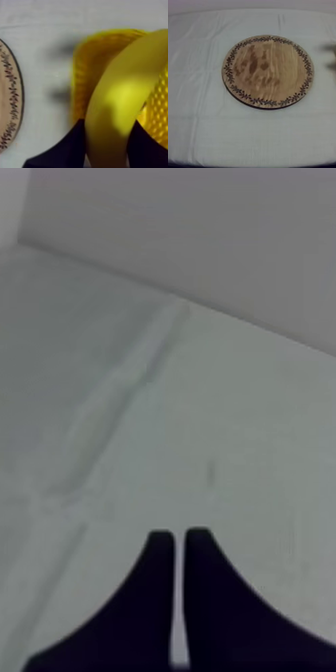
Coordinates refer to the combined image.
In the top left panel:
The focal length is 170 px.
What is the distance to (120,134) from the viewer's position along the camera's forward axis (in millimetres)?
97

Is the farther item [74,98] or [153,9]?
[153,9]

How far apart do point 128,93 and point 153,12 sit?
0.341 m

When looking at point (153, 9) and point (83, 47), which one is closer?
point (83, 47)

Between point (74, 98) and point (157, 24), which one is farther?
point (157, 24)

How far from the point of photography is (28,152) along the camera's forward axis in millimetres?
366

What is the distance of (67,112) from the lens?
0.362 m

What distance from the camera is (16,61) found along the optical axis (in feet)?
1.185

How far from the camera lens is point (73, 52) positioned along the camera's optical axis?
361 mm

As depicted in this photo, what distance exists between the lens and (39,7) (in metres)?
0.362

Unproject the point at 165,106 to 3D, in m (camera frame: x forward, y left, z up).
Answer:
(0.302, -0.153, -0.044)

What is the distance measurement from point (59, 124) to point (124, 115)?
11.33 inches

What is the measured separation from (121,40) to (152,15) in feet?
0.473

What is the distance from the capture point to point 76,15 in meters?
0.360

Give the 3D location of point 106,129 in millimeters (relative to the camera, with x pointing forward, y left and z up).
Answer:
(97, -13, -26)

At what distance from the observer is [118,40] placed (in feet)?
0.917

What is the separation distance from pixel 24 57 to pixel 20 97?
0.085 metres

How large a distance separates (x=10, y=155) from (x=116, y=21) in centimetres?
39.4

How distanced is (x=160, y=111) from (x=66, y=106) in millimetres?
193

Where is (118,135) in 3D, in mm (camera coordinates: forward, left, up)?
(97, -19, -30)

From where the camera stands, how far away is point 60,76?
0.362 metres
